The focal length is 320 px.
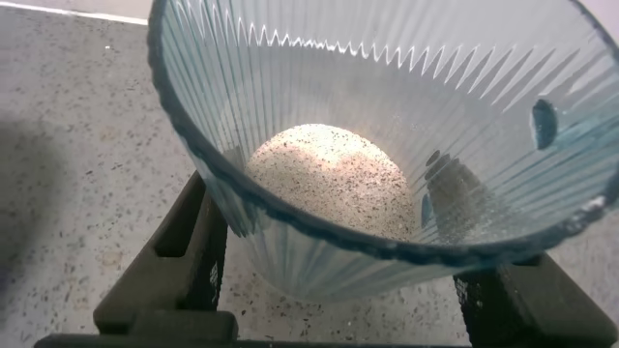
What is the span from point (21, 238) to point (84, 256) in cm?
3.9

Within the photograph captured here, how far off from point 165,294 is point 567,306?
0.290ft

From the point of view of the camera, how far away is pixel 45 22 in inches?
11.27

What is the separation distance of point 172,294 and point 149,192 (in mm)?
174

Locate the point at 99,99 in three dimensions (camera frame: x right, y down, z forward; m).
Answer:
(-0.170, -0.064, 0.254)

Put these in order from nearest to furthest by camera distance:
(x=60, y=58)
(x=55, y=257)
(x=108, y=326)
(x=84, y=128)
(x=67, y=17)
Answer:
(x=108, y=326) → (x=55, y=257) → (x=84, y=128) → (x=60, y=58) → (x=67, y=17)

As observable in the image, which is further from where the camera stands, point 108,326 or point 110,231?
point 110,231

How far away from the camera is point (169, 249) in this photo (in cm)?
7.8

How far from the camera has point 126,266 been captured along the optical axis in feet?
0.637

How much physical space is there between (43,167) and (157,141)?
2.96 inches

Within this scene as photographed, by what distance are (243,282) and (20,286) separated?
12.5 cm

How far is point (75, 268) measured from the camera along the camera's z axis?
188mm

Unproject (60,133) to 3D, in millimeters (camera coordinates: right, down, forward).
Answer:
(-184, -32, 231)

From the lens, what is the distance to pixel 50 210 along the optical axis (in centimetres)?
20.2

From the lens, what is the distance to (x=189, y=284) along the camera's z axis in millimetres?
72

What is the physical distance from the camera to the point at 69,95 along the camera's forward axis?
25.0 centimetres

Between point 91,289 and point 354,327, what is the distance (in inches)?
6.39

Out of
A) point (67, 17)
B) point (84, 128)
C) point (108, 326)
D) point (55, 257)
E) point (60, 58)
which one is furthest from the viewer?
point (67, 17)

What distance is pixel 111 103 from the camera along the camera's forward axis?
254mm

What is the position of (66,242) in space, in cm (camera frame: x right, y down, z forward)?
(-15.0, 4.0, 19.4)

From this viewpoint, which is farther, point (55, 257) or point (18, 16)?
point (18, 16)

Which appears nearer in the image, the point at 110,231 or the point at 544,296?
the point at 544,296

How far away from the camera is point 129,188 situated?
220 mm
